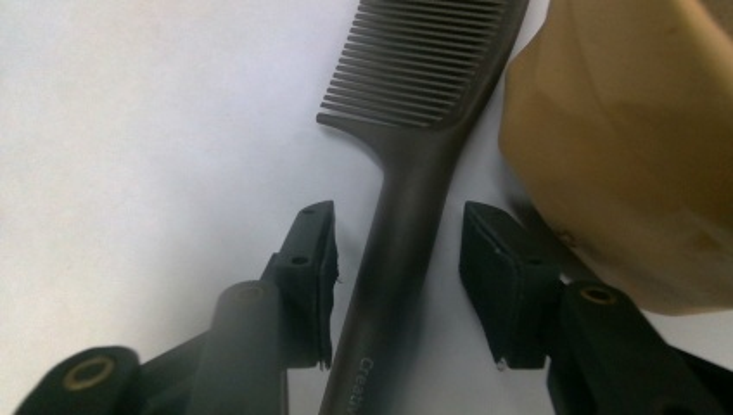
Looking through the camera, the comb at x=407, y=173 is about 4.2 in away.
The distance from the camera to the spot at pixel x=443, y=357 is 4.4 in.
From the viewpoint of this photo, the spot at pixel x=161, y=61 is 5.3 in away.
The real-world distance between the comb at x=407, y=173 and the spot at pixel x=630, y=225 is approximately 2.1 in.
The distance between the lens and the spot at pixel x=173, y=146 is 5.1 in.
